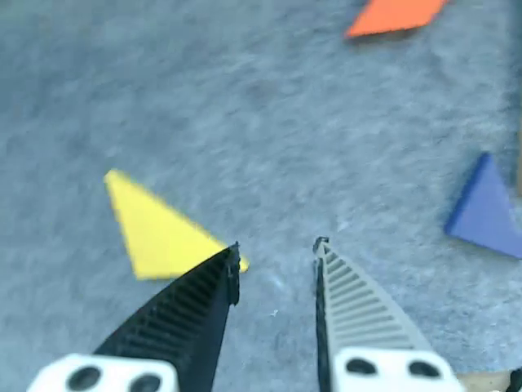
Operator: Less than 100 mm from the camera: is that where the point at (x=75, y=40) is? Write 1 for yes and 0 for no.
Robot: 0
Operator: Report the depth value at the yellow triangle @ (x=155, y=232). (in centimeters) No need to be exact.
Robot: 22 cm
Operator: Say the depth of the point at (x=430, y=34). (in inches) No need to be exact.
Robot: 7 in
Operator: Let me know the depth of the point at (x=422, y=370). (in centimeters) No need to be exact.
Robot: 7 cm
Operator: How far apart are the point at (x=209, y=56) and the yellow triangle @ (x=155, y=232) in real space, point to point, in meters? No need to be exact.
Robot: 0.11 m
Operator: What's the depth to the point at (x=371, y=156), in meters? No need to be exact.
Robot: 0.19 m
